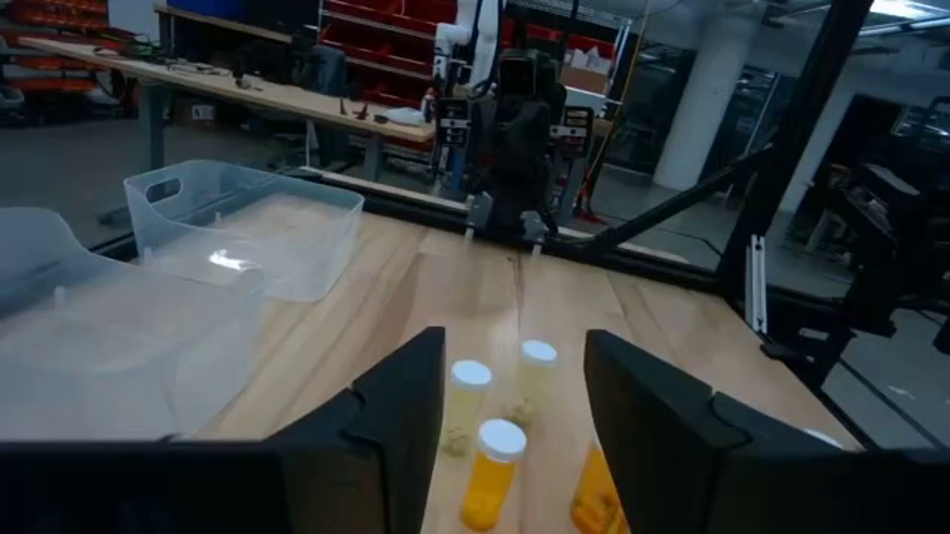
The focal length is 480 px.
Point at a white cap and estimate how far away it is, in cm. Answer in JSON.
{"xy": [502, 439], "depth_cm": 26.3}
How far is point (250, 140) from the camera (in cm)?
425.9
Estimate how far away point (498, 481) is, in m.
0.268
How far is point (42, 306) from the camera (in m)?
0.371
